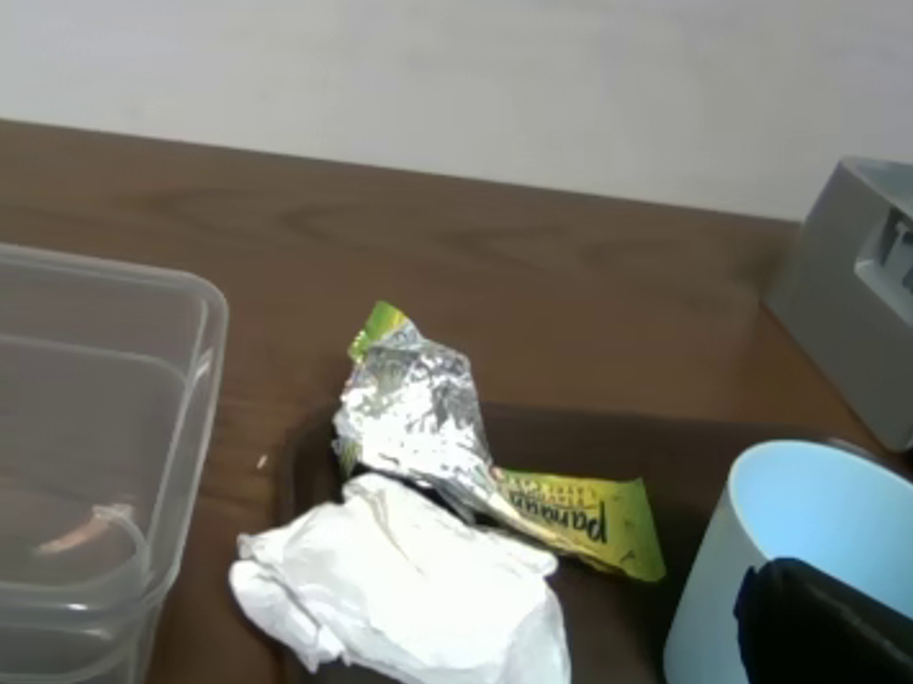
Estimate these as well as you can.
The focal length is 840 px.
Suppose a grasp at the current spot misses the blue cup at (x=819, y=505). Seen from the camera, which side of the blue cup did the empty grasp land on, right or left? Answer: left
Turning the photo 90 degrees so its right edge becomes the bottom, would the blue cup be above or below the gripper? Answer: below
